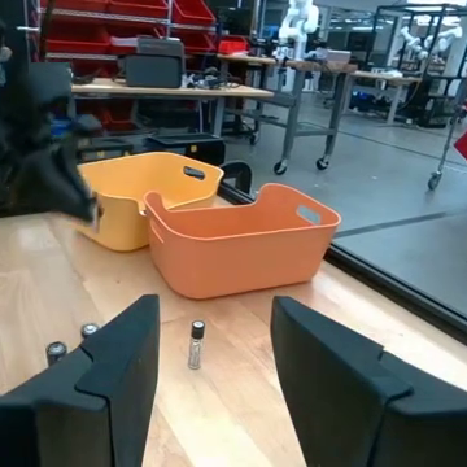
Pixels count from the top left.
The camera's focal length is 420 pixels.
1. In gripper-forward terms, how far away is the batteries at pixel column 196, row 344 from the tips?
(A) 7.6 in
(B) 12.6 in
A
